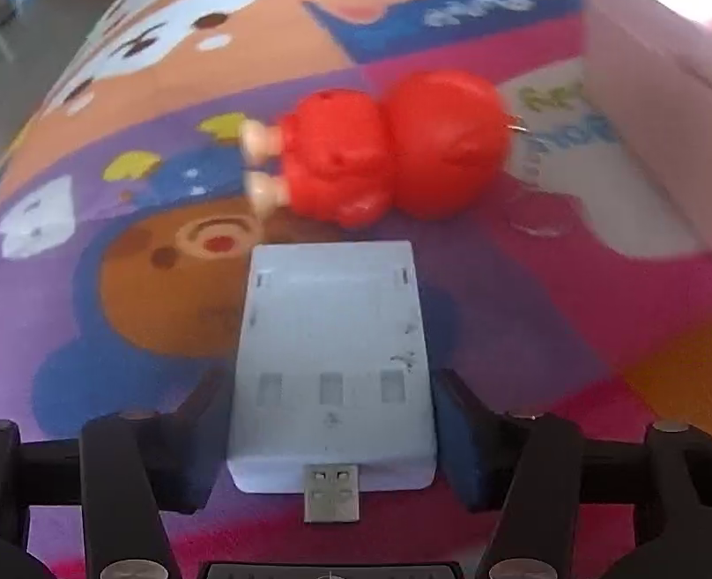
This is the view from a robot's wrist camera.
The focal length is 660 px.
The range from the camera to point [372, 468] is 14.1 cm.
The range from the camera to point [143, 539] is 6.9 cm.
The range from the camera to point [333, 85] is 28.9 cm.
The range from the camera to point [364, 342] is 16.3 cm.
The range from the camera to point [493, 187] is 23.8 cm.
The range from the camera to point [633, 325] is 18.4 cm.
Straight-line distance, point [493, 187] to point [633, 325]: 8.0 cm.
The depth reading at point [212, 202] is 23.5 cm.
